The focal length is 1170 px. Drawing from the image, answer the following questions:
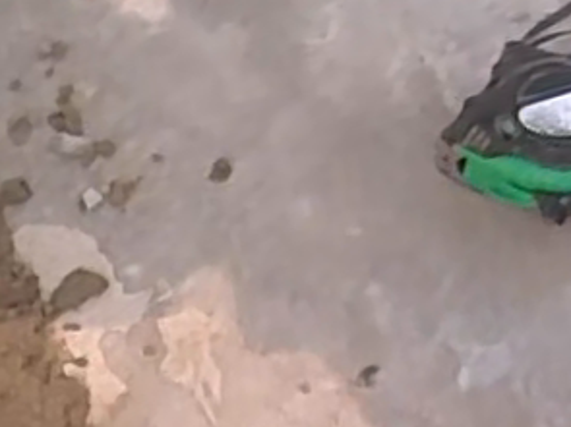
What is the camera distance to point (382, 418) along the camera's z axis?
54.6 cm

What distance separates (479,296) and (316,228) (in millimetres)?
84

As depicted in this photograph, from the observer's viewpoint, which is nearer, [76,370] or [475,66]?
[76,370]

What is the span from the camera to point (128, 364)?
0.551 m

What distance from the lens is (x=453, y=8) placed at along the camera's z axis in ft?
2.086

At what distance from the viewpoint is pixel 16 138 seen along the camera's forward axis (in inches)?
23.41

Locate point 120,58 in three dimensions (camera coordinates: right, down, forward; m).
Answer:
(-0.087, -0.082, 0.617)

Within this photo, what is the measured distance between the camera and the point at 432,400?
1.802 ft

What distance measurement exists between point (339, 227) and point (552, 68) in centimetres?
12.7

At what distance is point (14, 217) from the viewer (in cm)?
57.8

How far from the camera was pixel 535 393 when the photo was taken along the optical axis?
55.1cm

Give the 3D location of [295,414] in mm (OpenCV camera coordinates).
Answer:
(4, 93, 546)

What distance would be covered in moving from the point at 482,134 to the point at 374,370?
0.399ft

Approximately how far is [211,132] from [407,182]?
0.335 ft

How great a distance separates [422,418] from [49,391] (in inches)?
6.77

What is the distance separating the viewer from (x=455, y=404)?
54.9cm

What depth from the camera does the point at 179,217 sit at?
0.584m

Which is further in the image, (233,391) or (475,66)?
(475,66)

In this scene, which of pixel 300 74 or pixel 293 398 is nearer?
pixel 293 398

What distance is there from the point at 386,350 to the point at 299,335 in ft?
0.135

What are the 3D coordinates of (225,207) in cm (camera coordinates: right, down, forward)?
(-3.0, -0.3, 58.7)
